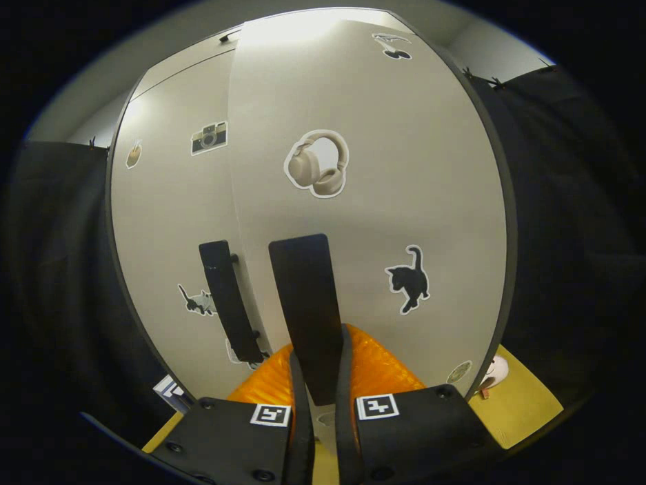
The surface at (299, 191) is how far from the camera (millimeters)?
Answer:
Somewhere near 150 mm.
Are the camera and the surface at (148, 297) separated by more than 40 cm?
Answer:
No.
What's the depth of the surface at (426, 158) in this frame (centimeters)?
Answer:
Maybe 15.3 cm.
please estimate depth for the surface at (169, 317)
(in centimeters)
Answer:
Approximately 20.1 cm.
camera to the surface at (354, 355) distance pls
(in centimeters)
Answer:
Maybe 10.2 cm.
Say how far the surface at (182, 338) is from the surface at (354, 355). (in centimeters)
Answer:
Around 22.5 cm, point to point.
